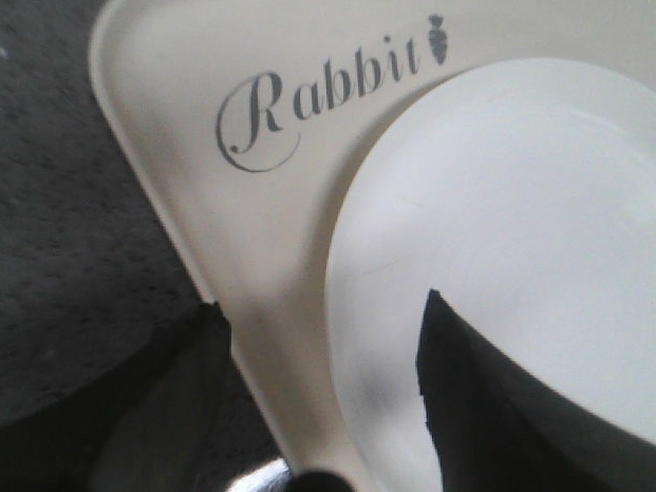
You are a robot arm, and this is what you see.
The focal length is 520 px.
The depth of point (593, 218) is 20.6 centimeters.
A straight line from point (476, 61) to point (394, 461) would be 15.0 centimeters long.
In camera coordinates, point (341, 344) has a depth of 17.2 centimeters.
The segment joining point (283, 275) and point (135, 138) has a length of 6.5 centimeters.
Ranking point (283, 275) and point (476, 61) by depth, the farther comes out as point (476, 61).
The distance separating point (286, 345) and point (341, 344) is roughly 1.8 centimeters.
The camera's distance to point (135, 138) comes out to 16.6 centimeters.
